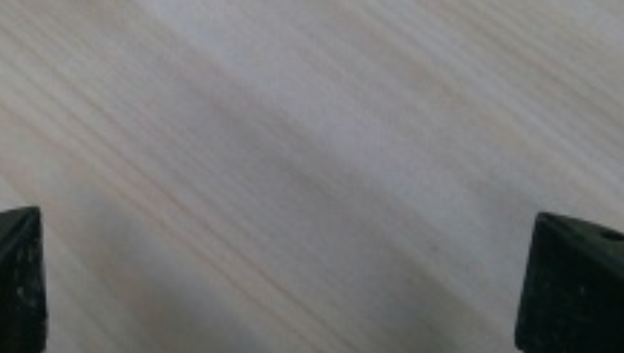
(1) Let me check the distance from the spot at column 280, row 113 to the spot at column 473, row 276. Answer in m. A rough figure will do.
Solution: 0.05 m.
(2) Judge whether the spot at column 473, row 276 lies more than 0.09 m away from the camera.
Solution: Yes.
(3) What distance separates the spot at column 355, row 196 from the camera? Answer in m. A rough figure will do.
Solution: 0.13 m.
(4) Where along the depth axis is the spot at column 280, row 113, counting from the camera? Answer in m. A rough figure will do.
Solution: 0.13 m.
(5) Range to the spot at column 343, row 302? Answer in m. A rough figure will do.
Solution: 0.12 m.
